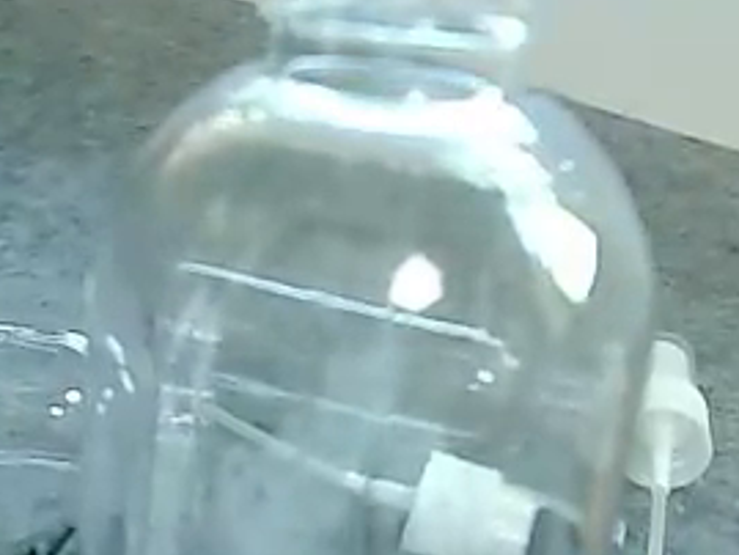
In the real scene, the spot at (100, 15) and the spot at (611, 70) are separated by 206 mm, point to point.
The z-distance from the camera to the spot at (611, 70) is 475 mm.
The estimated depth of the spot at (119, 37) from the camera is 491 mm.
